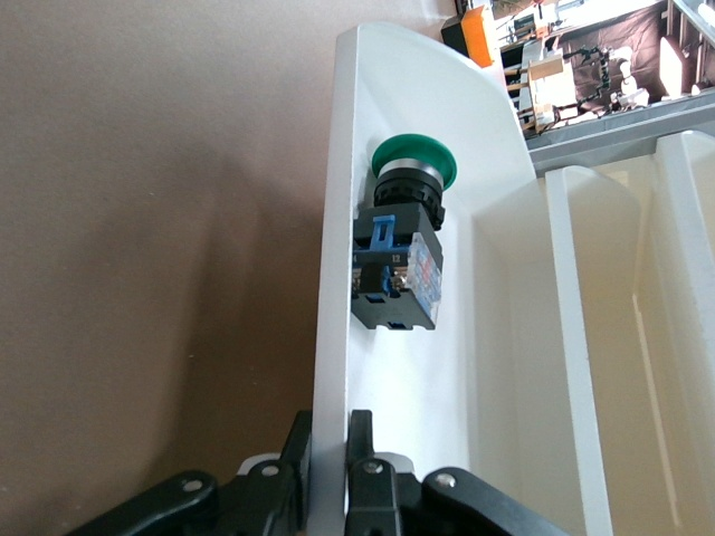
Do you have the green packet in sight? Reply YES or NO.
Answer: NO
